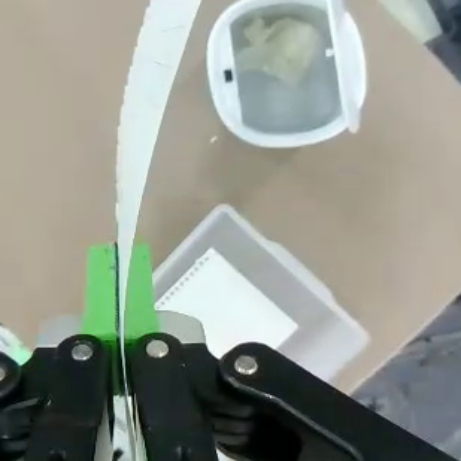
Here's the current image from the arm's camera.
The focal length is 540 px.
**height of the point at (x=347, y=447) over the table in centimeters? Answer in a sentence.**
Relative to the table, the height of the point at (x=347, y=447) is 52.0 cm.

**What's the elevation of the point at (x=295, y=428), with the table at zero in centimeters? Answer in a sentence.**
The point at (x=295, y=428) is 51.2 cm above the table.

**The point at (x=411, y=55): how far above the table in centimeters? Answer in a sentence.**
The point at (x=411, y=55) is 0.0 cm above the table.

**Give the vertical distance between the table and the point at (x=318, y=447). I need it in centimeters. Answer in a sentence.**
Relative to the table, the height of the point at (x=318, y=447) is 51.6 cm.

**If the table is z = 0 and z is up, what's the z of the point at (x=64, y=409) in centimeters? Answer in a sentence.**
Measured up from the table, the point at (x=64, y=409) is at 51.8 cm.

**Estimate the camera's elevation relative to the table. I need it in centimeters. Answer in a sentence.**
The lens's height over the table is 59.6 cm.

